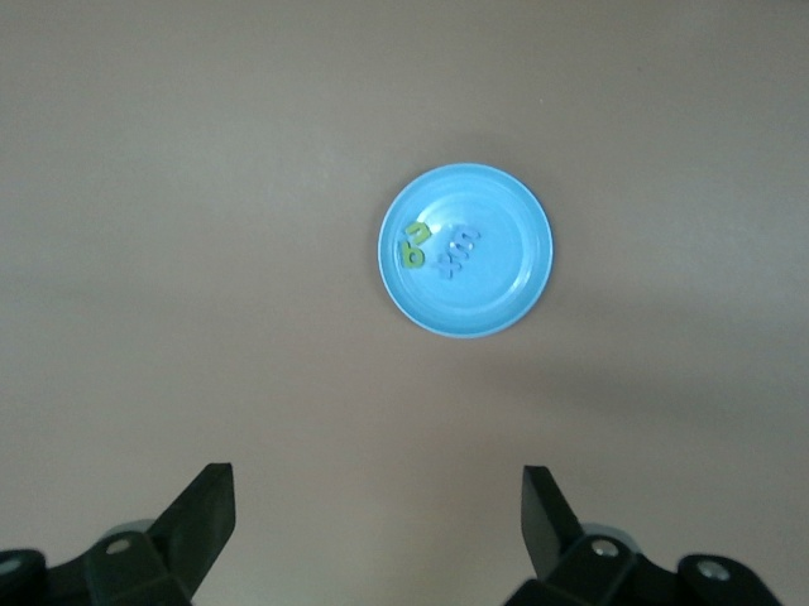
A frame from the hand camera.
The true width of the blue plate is 200 mm.
